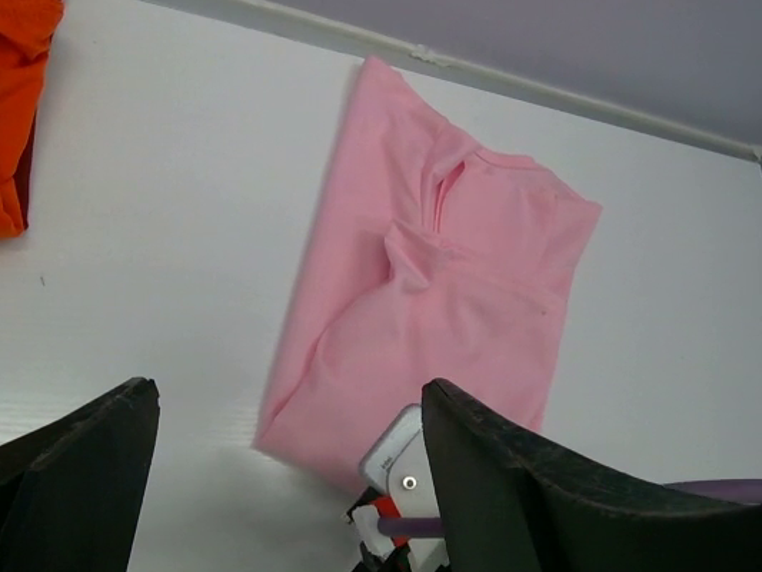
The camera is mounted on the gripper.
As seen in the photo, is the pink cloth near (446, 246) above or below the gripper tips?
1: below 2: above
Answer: 2
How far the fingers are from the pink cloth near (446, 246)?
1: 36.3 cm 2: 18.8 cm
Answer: 1
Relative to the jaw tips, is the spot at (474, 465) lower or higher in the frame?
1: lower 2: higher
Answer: 1
